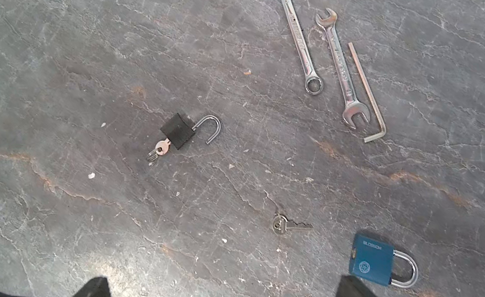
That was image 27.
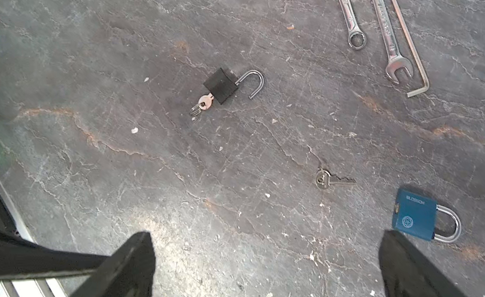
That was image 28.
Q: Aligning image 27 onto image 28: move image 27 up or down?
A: Up.
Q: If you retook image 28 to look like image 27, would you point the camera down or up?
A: Up.
